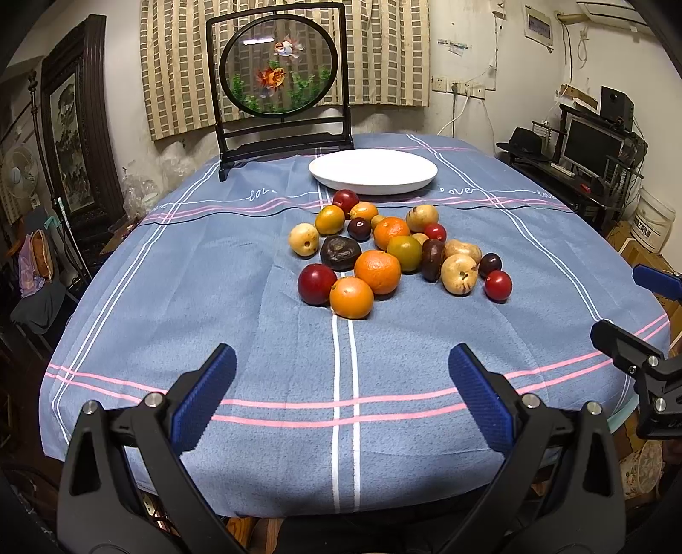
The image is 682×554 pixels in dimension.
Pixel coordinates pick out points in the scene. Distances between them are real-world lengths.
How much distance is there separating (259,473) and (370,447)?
73 mm

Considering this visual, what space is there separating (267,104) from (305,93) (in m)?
0.102

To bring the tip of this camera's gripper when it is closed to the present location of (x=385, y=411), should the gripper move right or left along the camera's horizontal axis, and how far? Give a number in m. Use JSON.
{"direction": "right", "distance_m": 0.030}

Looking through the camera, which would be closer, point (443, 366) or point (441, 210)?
point (443, 366)

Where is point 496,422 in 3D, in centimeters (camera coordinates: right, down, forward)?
(4.9, 4.8, 6.2)

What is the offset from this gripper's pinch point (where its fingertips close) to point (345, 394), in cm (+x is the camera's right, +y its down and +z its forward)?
(0.3, 5.0, 3.5)

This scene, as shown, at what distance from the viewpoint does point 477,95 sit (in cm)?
107.9

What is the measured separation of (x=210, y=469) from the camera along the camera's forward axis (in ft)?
0.392

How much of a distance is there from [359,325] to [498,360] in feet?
0.387

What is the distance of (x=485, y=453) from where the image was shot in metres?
0.120

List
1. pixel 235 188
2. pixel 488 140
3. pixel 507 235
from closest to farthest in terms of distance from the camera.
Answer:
pixel 507 235 < pixel 235 188 < pixel 488 140

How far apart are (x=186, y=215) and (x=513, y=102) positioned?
1.740m

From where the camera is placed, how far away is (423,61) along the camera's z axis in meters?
0.883

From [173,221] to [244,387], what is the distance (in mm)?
377

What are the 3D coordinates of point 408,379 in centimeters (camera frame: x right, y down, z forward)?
(4.8, 7.8, 17.2)

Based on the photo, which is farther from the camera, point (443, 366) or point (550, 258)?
point (550, 258)

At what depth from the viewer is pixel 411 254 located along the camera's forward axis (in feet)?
0.884

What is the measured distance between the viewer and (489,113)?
1.140 metres

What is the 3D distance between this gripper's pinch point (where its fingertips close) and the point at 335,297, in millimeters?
95

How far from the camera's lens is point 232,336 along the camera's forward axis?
22.2 cm

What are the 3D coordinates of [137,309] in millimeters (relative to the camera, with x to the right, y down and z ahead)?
(-249, 48, 247)

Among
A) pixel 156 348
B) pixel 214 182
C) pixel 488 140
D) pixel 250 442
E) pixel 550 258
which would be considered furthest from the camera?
pixel 488 140

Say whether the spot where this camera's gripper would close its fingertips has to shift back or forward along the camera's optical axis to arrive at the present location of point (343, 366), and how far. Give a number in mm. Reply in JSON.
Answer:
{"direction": "forward", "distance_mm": 60}

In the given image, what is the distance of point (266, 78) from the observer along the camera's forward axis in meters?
0.512

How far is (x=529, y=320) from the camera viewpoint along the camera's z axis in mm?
210

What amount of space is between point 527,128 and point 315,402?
1.860 m
